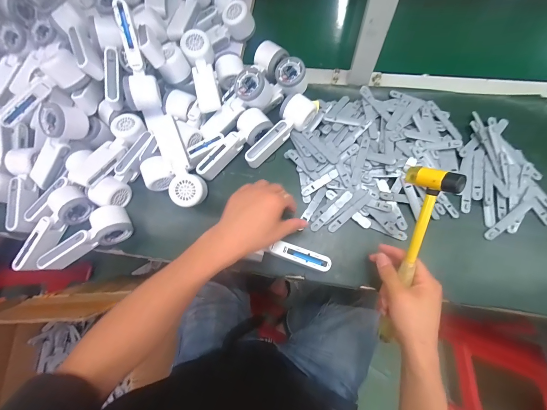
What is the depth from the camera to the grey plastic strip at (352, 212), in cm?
44.7
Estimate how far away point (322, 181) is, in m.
0.464
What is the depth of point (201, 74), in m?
0.474
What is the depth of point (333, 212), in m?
0.446
